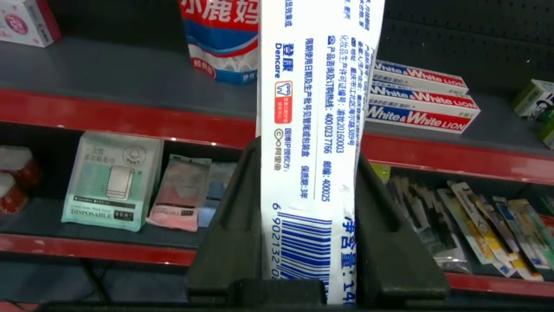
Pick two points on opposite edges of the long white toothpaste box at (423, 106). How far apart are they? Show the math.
True size ≈ 4.9 cm
Opposite edges: (421, 127), (426, 91)
Apparent size = sqrt((426 - 421)^2 + (127 - 91)^2) = 36 px
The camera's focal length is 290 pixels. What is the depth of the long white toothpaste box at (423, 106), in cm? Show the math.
Depth = focal length * true size / apparent size = 290 * 4.9 / 36 = 39.5 cm
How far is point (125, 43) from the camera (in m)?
0.46
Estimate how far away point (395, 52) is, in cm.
59.6
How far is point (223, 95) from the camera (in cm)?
38.8
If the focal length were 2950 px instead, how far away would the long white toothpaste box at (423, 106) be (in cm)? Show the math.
Depth = focal length * true size / apparent size = 2950 * 4.9 / 36 = 401.5 cm
